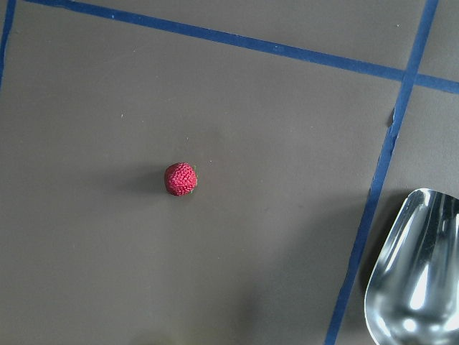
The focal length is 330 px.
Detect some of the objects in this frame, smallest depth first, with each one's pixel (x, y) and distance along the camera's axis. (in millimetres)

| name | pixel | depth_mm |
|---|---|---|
| silver metal scoop | [412, 295] | 289 |
| red strawberry | [180, 178] | 304 |

